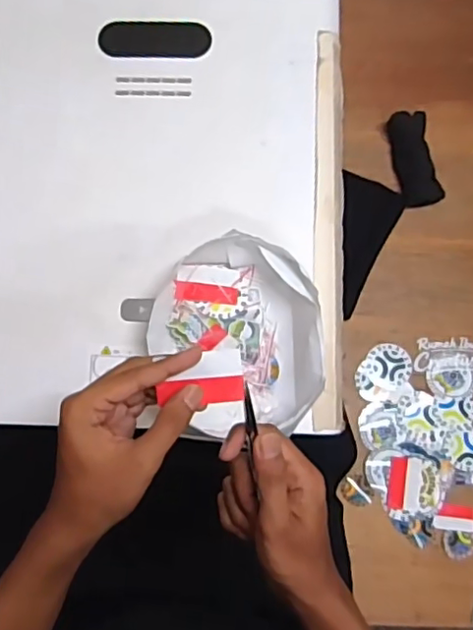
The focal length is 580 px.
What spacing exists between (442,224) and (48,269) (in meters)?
0.52

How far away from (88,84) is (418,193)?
0.45 metres

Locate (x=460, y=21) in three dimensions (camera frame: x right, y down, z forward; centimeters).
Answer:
(31.1, -41.5, 90.7)

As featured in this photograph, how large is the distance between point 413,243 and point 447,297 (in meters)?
0.08

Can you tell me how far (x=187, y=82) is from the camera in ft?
2.12

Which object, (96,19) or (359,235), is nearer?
(96,19)

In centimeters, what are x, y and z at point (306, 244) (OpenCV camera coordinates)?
(6.9, -7.1, 62.0)

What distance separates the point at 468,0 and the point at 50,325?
76.0 centimetres

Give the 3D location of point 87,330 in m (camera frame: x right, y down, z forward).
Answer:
(-0.155, 0.017, 0.582)

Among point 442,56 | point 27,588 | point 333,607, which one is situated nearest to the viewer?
point 27,588

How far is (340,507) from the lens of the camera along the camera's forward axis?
2.370 ft

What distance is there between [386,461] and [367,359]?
13.2 cm

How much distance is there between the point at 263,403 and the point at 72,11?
47.7 cm

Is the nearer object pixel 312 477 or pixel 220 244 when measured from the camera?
pixel 312 477

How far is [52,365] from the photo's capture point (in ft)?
1.87

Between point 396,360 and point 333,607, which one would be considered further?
point 396,360

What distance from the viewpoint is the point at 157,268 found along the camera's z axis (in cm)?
60.2

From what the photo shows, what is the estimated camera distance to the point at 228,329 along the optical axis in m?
0.58

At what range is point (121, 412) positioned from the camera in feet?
1.34

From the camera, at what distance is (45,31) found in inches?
25.18

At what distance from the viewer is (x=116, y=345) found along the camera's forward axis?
0.58 metres

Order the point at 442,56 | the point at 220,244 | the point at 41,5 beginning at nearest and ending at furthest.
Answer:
1. the point at 220,244
2. the point at 41,5
3. the point at 442,56

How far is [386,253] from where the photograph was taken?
80.7cm
